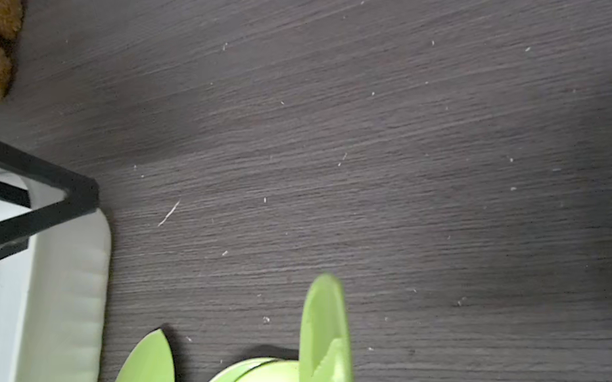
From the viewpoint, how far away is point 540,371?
186 millimetres

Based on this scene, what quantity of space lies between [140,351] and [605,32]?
0.331 meters

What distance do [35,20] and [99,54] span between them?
13.2cm

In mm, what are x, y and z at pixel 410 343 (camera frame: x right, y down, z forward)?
(54, 74, 221)

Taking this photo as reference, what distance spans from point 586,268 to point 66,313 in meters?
0.305

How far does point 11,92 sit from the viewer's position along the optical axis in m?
0.497

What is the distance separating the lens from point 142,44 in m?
0.400

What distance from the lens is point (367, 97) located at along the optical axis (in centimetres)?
26.9

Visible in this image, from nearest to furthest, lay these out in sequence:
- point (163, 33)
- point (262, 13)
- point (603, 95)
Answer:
point (603, 95)
point (262, 13)
point (163, 33)

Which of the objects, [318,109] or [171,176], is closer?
[318,109]

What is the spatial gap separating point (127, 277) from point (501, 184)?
269 millimetres

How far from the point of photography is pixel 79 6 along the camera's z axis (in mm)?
469

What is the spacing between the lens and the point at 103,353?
338mm

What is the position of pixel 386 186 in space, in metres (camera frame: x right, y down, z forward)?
(0.046, -0.002, 0.249)

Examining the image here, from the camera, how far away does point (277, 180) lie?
29.1 cm

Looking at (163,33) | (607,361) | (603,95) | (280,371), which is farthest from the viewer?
(163,33)

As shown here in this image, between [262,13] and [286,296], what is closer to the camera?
[286,296]

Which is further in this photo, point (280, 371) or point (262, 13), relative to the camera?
point (262, 13)

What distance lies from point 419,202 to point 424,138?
3.5cm

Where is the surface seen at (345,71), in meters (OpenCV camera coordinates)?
(0.026, -0.071, 0.283)

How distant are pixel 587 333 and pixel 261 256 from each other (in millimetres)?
185

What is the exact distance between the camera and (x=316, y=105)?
288 millimetres

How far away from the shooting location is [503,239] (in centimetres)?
20.8
